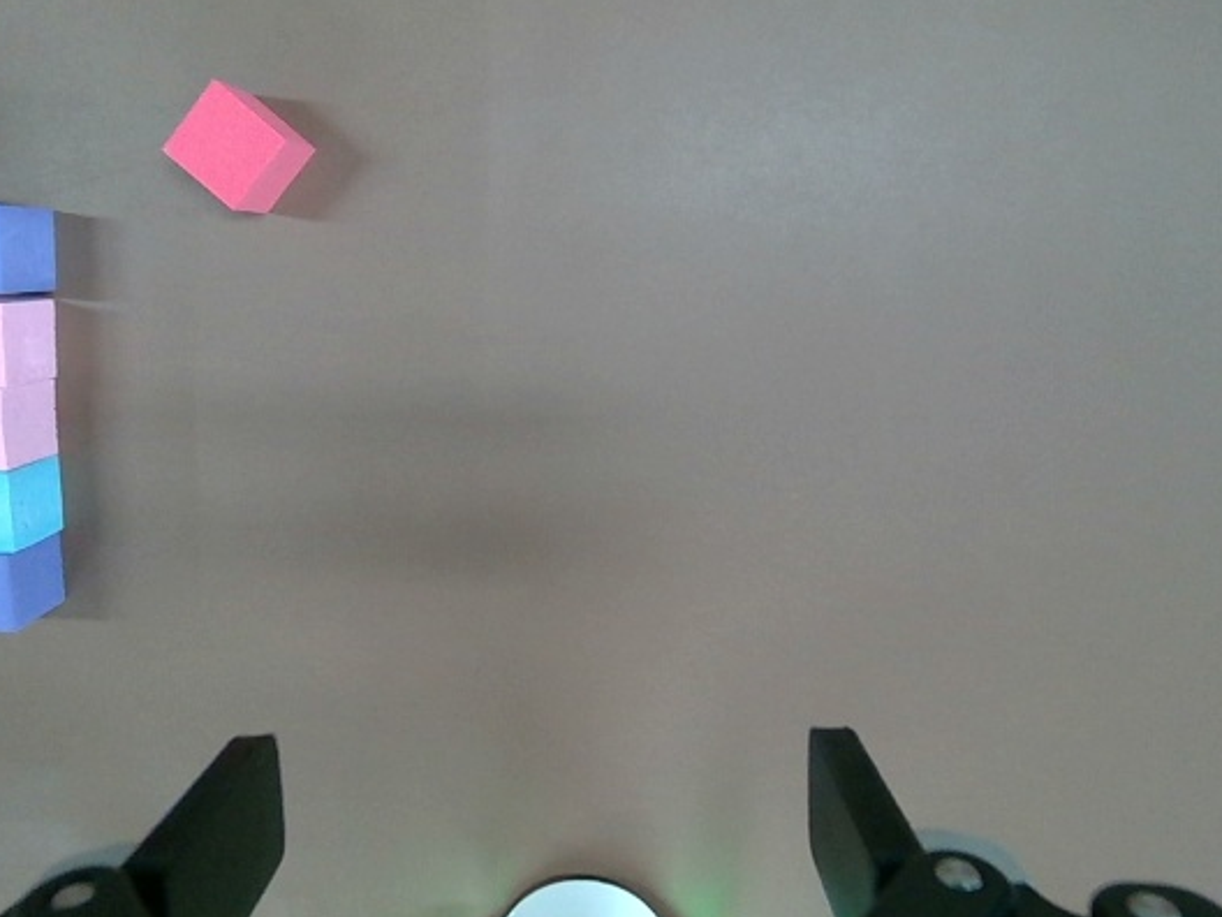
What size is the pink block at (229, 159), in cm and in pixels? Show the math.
True size ≈ 6.7 cm
Endpoints: (206, 189), (269, 109)
Size in pixels = √((269 - 206)² + (189 - 109)²) = 102 px
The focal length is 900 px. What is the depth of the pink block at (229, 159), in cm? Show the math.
Distance from the camera = focal length × true size / size in pixels = 900 × 6.7 / 102 = 59.1 cm
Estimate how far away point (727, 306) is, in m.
0.657
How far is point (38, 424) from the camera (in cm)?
66.0
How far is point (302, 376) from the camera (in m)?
0.673
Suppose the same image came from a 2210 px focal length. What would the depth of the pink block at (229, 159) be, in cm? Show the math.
Distance from the camera = focal length × true size / size in pixels = 2210 × 6.7 / 102 = 145.2 cm
